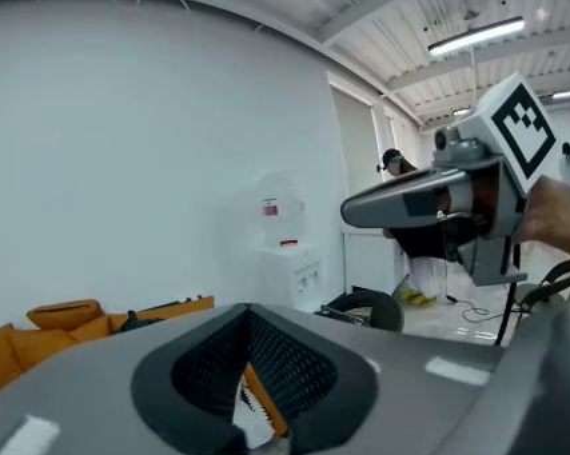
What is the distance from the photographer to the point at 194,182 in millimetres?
1117

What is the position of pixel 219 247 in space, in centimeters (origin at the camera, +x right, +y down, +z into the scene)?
(-41.6, 13.3, 124.3)

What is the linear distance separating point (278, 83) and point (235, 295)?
1813 millimetres

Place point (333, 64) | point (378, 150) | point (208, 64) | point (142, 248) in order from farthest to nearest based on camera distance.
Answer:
1. point (378, 150)
2. point (333, 64)
3. point (208, 64)
4. point (142, 248)

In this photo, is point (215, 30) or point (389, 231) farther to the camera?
point (215, 30)

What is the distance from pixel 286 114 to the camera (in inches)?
63.99

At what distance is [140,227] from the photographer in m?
0.92

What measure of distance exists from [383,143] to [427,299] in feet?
9.25

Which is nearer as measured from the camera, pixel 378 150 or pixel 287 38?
pixel 287 38

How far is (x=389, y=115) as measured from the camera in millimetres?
3690

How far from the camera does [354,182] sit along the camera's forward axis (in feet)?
8.64

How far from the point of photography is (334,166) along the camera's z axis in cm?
208.4

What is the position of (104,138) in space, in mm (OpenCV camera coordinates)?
(-948, -468, 753)

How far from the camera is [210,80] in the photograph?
1140mm

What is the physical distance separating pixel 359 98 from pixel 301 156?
2.29 m

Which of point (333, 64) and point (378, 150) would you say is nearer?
point (333, 64)

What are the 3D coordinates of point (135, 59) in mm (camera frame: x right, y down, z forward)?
(-895, -1042, 786)

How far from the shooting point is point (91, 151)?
2.342 feet

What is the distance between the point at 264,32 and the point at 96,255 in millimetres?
2327

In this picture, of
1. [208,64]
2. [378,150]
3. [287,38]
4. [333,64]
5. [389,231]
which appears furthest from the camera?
[378,150]

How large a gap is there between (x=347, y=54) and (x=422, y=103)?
3.61 metres

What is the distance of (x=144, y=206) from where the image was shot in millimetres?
930

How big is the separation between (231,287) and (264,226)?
0.48 metres
